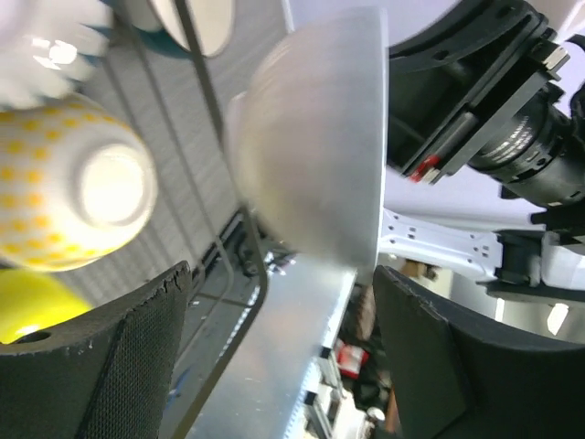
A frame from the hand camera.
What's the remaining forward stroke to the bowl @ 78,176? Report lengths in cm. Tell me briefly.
Looks like 6.1 cm.
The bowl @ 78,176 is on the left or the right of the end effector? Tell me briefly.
Left, as far as I can tell.
